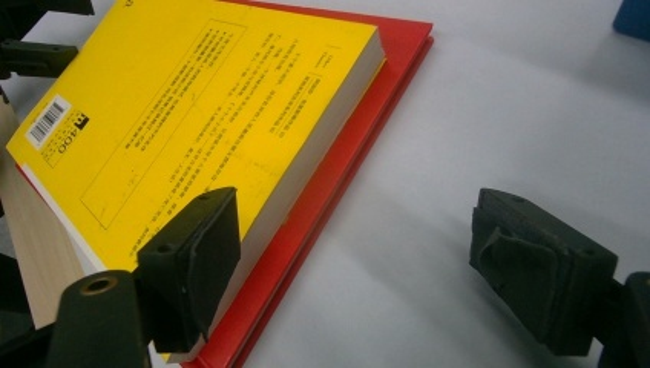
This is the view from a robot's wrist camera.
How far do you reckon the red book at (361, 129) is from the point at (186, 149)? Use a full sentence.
Taking depth into account, the red book at (361, 129) and the point at (186, 149) are 0.079 m apart.
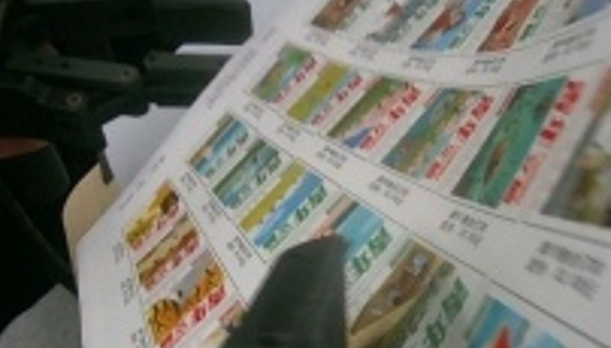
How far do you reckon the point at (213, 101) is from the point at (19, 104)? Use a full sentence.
Taking depth into account, the point at (213, 101) and the point at (19, 104) are 0.074 m apart.
